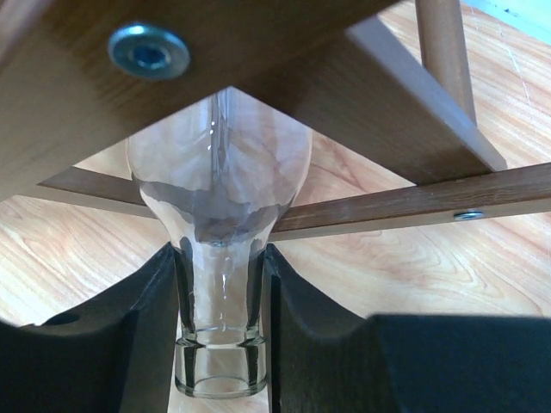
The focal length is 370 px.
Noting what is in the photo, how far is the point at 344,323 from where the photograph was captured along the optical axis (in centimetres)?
7.4

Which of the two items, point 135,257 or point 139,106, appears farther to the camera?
point 135,257

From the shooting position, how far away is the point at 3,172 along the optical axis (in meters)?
0.08

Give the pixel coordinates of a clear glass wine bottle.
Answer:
(219, 176)

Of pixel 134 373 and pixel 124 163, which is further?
pixel 124 163

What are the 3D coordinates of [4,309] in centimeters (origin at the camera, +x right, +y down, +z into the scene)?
(-13.3, 5.1, 16.8)

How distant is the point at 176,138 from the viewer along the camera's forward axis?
11.6cm

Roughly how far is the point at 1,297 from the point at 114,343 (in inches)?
5.99

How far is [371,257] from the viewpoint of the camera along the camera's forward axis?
0.19 meters

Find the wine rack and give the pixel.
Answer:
(39, 103)

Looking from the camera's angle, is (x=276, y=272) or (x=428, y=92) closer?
(x=428, y=92)

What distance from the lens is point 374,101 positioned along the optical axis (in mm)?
70

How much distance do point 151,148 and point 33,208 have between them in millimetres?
109

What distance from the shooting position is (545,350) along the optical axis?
0.04m

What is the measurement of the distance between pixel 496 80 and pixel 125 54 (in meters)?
0.24

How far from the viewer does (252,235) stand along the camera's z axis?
122 mm

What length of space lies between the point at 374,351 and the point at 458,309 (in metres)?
0.18

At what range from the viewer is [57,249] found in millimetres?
177

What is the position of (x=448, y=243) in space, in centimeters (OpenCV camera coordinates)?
(8.8, 1.9, 20.0)
